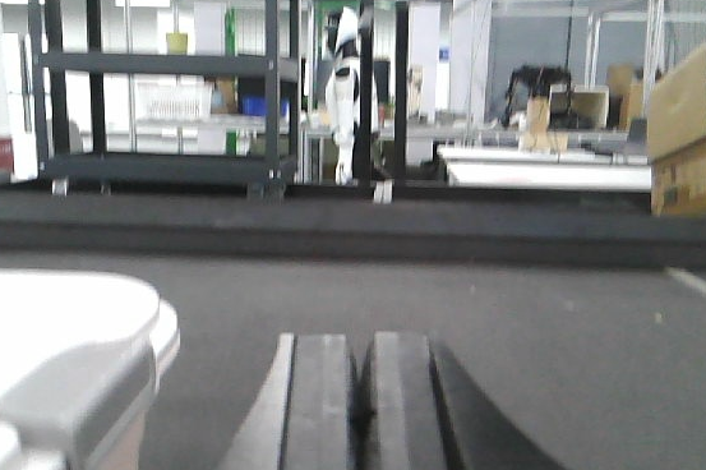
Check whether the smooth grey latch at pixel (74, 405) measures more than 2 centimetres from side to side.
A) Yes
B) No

A

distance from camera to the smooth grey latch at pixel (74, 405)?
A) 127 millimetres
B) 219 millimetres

B

